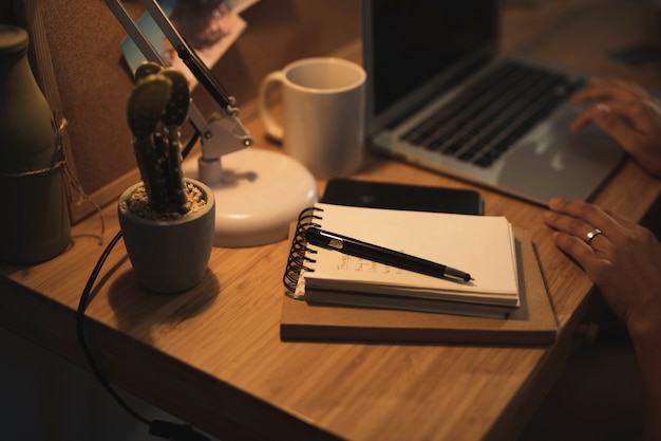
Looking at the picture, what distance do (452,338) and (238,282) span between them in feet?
0.82

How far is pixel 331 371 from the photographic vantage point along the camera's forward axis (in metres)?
0.70

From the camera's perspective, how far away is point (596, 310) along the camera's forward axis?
900 millimetres

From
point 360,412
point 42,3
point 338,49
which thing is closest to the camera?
point 360,412

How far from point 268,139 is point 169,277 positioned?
40cm

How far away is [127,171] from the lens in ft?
3.19

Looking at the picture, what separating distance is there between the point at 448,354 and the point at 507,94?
0.65m

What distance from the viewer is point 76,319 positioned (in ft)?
2.56

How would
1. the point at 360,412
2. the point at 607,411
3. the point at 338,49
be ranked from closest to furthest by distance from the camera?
1. the point at 360,412
2. the point at 607,411
3. the point at 338,49

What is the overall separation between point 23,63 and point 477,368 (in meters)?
0.55

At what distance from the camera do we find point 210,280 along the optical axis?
83cm

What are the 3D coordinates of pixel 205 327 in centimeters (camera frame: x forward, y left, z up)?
(76, 13, -11)

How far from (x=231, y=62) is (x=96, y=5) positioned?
0.87 ft

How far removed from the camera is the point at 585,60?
1412 millimetres

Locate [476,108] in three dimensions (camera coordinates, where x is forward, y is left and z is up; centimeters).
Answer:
(119, -24, 18)

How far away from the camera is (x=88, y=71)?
87 cm

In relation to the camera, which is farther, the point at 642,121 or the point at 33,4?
the point at 642,121

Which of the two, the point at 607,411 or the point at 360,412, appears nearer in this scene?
the point at 360,412

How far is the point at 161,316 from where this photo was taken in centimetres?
77

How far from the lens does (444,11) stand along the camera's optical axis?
120 cm

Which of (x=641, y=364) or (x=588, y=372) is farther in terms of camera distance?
(x=588, y=372)

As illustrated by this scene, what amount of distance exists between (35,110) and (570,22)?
3.94 feet

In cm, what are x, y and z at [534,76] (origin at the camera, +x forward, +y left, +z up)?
(130, -37, 26)
